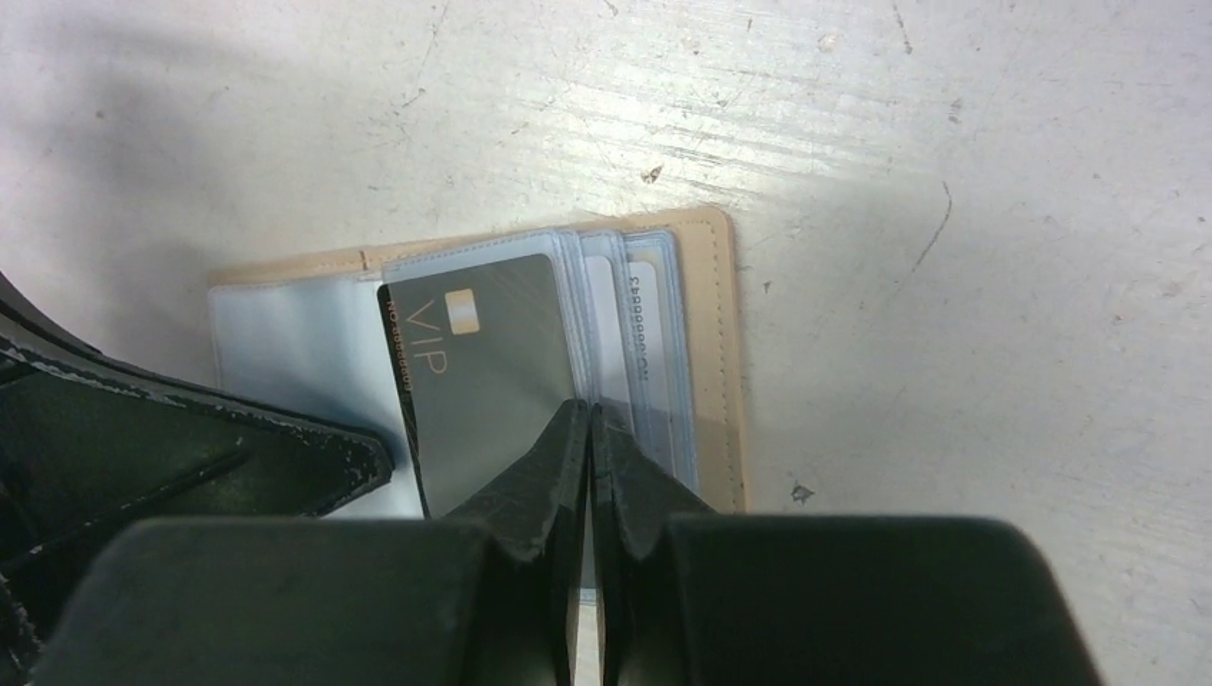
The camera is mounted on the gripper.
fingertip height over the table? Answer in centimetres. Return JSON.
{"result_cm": 1.6}
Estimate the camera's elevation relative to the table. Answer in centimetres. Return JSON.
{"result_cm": 15.3}
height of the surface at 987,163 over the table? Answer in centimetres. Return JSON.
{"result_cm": 0.0}
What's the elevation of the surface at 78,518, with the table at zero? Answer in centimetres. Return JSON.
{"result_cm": 6.3}
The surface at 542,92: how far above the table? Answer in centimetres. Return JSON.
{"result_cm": 0.0}
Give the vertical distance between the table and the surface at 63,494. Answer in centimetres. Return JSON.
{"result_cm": 6.3}
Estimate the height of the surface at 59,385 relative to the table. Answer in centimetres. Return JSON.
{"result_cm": 5.9}
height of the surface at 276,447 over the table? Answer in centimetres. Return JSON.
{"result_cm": 2.9}
